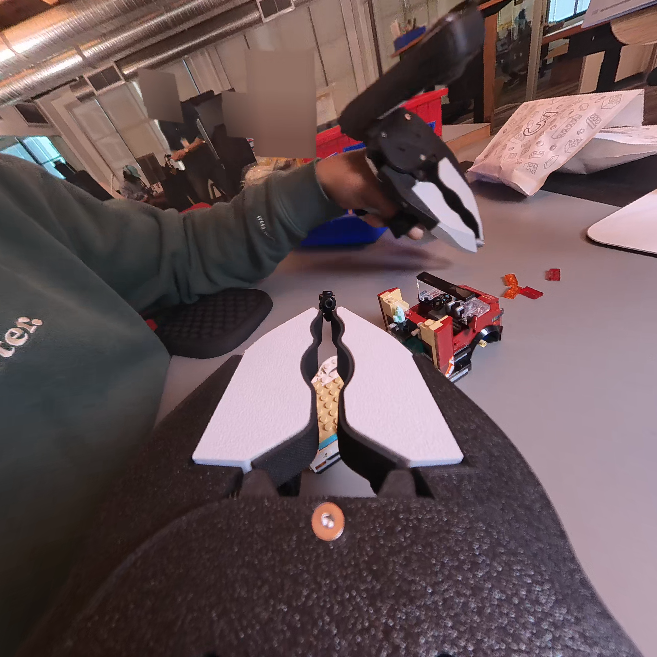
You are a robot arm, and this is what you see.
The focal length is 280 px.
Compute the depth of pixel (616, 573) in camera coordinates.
4.4 in
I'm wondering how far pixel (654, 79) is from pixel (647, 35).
92.5 in
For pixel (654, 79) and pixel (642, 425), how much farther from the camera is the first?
54.9 in
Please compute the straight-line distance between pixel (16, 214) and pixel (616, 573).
18.4 in
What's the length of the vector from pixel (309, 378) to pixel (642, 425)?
7.3 in
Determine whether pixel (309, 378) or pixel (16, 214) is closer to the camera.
pixel (309, 378)
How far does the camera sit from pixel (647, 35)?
8.8 in
